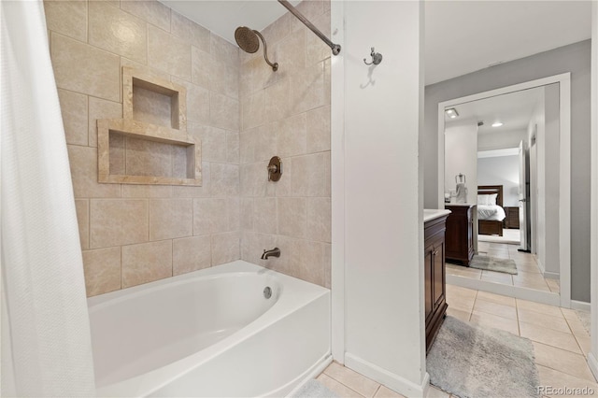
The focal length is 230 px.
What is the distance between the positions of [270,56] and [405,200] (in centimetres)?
149

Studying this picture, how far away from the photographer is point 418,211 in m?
1.12

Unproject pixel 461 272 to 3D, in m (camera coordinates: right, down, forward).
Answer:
(1.77, 0.80, 2.54)

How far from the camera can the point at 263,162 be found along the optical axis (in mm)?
1866

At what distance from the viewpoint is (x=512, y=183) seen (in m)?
2.38

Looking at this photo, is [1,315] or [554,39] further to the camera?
[554,39]

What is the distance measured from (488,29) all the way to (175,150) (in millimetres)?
2724

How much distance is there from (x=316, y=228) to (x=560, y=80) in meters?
2.63

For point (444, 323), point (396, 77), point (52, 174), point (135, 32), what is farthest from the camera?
point (444, 323)

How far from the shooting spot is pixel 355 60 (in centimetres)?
132

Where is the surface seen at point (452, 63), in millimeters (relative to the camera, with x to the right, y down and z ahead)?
(1611, -1415, 2443)

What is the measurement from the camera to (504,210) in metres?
2.45

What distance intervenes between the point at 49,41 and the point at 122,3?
19.9 inches

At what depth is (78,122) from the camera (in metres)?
1.28

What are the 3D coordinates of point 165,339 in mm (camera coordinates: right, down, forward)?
(-821, 867, 1438)

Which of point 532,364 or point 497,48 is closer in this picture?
point 532,364

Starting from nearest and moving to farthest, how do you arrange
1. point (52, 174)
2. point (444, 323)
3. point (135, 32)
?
point (52, 174)
point (135, 32)
point (444, 323)

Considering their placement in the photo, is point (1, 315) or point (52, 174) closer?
point (1, 315)

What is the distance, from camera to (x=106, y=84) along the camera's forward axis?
1375 millimetres

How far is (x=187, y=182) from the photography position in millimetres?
1717

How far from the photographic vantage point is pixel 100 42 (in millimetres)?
1353

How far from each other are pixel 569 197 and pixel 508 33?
152cm

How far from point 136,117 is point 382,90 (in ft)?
5.11
